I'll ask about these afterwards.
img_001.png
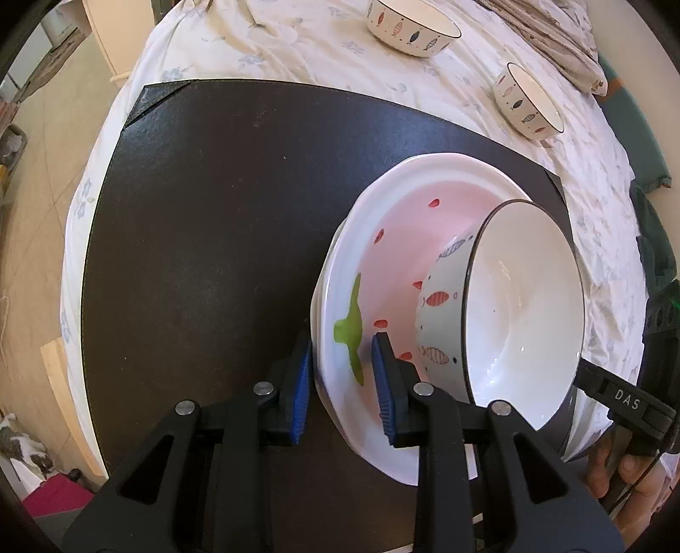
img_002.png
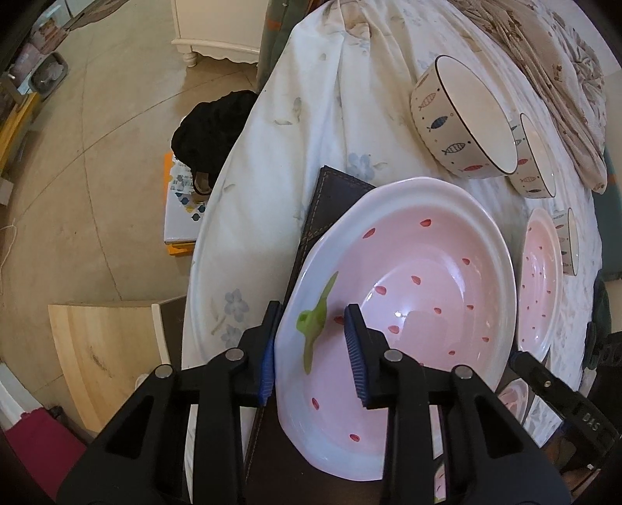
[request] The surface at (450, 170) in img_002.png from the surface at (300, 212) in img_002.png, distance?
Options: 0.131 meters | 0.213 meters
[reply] 0.131 meters
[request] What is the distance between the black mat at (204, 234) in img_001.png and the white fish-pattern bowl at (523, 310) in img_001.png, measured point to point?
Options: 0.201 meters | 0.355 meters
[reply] 0.201 meters
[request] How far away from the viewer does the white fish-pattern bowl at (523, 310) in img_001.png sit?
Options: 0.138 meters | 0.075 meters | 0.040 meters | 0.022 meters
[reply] 0.138 meters
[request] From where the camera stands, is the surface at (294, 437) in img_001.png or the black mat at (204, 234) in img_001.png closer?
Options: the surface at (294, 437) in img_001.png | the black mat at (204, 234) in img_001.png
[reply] the surface at (294, 437) in img_001.png
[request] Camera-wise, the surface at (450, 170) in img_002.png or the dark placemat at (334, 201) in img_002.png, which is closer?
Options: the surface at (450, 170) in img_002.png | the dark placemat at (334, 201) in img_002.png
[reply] the dark placemat at (334, 201) in img_002.png
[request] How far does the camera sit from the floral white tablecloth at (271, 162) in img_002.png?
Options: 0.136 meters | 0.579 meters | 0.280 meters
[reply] 0.136 meters
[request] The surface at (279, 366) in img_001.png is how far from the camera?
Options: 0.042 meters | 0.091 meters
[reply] 0.091 meters
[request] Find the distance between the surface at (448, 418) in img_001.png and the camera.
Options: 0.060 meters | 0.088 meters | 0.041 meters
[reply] 0.060 meters
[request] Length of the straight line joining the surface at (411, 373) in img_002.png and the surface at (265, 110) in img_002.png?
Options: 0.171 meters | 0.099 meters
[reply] 0.171 meters
